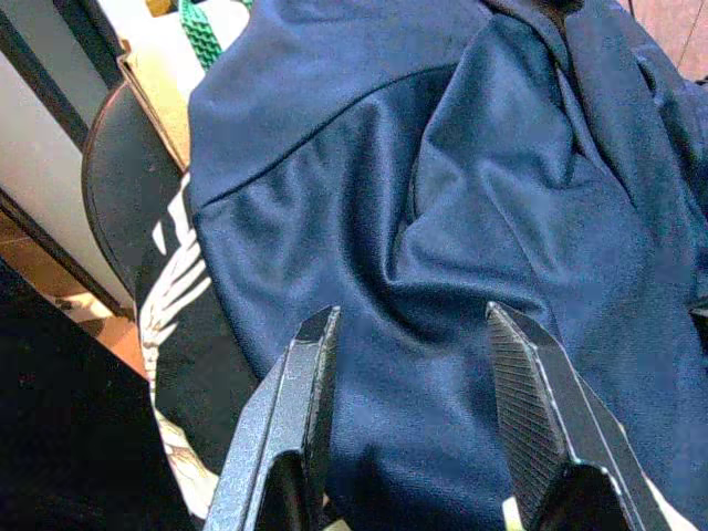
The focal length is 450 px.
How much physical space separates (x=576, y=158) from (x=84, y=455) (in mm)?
291

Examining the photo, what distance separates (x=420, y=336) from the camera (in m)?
0.137

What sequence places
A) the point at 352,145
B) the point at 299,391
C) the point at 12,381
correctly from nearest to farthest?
the point at 299,391, the point at 352,145, the point at 12,381

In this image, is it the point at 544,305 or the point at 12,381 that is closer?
the point at 544,305

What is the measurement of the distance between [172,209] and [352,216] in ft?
0.275

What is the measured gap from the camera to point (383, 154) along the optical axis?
0.161 m

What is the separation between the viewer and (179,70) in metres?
0.237

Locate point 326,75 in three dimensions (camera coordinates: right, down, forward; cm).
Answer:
(-1.3, -7.2, 17.3)

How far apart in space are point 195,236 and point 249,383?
0.061m

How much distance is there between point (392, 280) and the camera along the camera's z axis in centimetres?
14.1

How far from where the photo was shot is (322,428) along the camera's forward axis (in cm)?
8.0

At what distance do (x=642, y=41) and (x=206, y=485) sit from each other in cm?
24.8

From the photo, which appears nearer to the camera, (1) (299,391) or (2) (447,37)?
(1) (299,391)

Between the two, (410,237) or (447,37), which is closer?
(410,237)

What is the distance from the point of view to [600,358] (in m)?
0.137

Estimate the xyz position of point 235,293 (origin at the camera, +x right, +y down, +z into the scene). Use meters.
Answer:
(-0.043, 0.010, 0.156)

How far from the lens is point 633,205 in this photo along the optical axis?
16.8 centimetres

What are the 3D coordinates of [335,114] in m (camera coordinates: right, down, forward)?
(-0.009, -0.055, 0.168)

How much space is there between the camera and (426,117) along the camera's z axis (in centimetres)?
17.2

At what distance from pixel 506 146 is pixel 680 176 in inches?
2.53

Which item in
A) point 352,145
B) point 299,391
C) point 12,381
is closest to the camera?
point 299,391

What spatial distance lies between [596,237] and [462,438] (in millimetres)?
81

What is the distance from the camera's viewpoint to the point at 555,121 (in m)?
0.176
